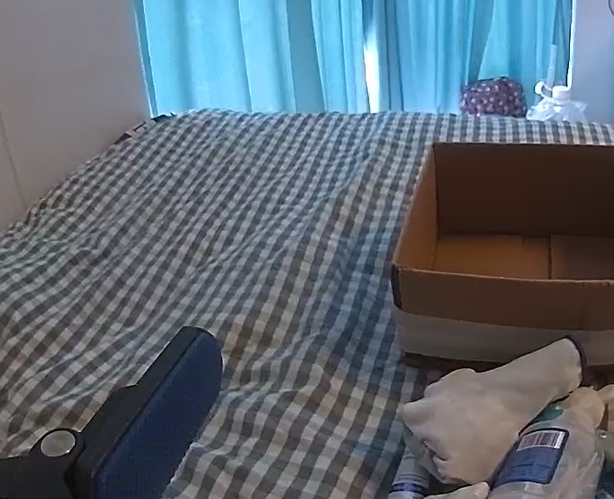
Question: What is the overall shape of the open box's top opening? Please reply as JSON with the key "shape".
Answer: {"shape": "rectangular"}

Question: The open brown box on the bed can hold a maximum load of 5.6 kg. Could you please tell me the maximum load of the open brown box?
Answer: 5.6 kg

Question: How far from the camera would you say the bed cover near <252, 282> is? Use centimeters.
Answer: Roughly 49.8 centimeters.

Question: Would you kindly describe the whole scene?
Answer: The photo shows a bed with a grey and white checked cover, with blue curtains hanging behind it. An open brown box sits on the right, with a pale cloth and a plastic package bearing a barcode in front of it. Part of a black and blue gripper is visible at the lower left.

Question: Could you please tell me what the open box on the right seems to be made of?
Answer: The open box appears to be made of cardboard.

